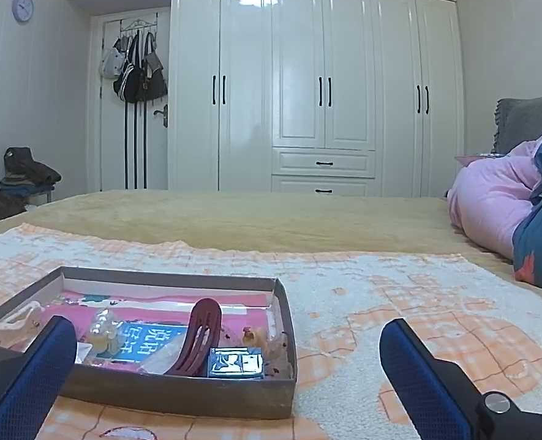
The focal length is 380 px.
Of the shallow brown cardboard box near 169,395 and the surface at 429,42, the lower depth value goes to the shallow brown cardboard box near 169,395.
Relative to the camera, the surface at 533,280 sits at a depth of 55.9 cm.
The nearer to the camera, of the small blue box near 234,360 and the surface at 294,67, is the small blue box near 234,360.
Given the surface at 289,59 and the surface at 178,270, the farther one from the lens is the surface at 289,59.
